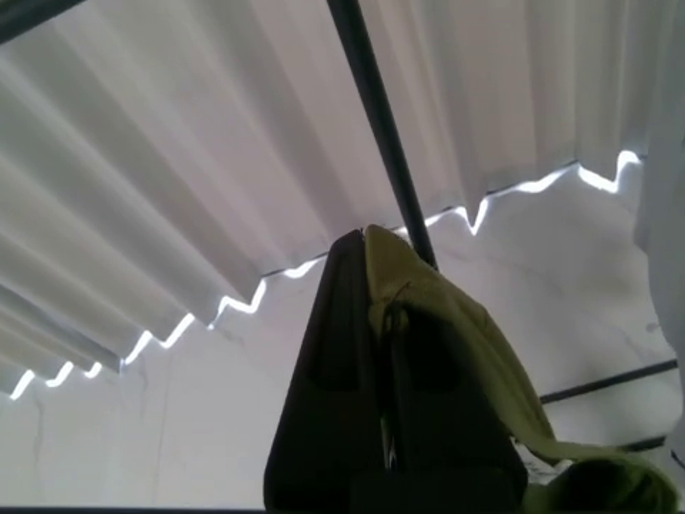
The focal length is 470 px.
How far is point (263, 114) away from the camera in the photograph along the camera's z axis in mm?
1127

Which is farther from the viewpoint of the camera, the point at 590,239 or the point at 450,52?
the point at 590,239

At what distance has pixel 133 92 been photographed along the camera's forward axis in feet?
3.507

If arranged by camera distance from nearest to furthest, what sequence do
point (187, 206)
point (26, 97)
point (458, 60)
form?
point (26, 97) → point (458, 60) → point (187, 206)

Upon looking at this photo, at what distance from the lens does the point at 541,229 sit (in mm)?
1408

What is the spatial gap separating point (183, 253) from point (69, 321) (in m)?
0.448

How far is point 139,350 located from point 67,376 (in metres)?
0.336

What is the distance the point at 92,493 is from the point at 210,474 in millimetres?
418

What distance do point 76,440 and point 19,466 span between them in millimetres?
234

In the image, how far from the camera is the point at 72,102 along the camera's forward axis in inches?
40.25

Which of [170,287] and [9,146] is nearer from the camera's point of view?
[9,146]

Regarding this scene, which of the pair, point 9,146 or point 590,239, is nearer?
point 9,146

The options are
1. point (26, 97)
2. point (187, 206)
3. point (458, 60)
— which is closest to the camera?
point (26, 97)

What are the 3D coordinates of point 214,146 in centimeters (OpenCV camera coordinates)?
(-34.1, -29.5, 122.3)

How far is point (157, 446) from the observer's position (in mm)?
1393

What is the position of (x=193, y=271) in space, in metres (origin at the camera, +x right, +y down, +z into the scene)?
(-0.495, 0.050, 1.517)

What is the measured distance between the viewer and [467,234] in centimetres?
149.0

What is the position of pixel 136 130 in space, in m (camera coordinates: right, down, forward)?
(-0.522, -0.320, 1.149)

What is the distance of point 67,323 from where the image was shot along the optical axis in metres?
1.473

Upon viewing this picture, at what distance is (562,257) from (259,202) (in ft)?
2.930

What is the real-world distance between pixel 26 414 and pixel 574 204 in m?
2.046

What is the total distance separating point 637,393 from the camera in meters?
1.052

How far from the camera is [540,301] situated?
1264mm
